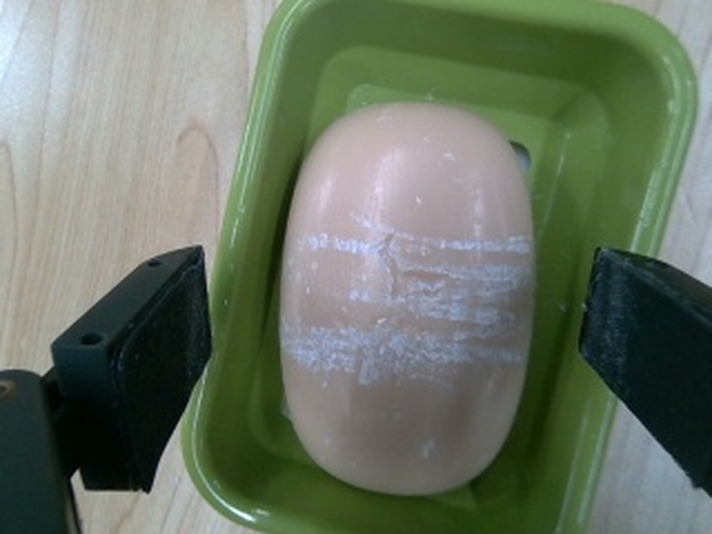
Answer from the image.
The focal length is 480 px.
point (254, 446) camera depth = 12.5 cm
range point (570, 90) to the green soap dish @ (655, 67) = 2.0 cm
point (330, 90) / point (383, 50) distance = 1.6 cm
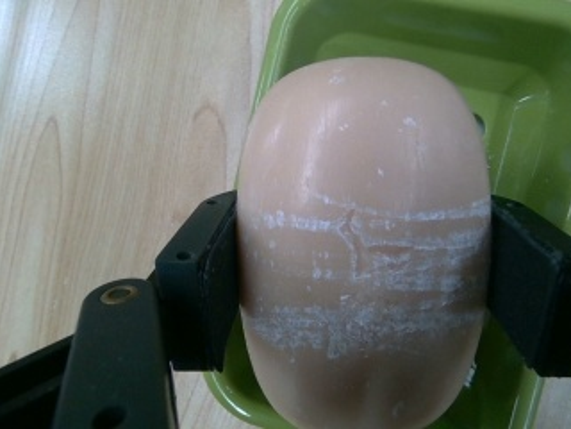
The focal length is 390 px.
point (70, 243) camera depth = 16.1 cm
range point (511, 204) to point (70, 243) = 15.8 cm
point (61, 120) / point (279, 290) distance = 13.1 cm
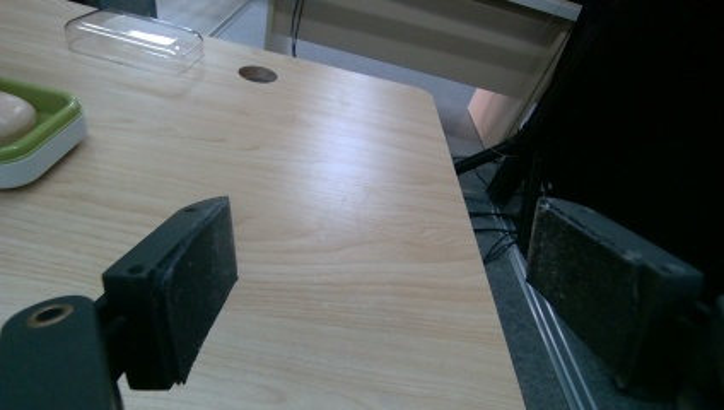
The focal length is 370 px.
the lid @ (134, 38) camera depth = 42.1 cm
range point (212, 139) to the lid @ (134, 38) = 19.1 cm
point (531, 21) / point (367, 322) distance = 122.8 cm
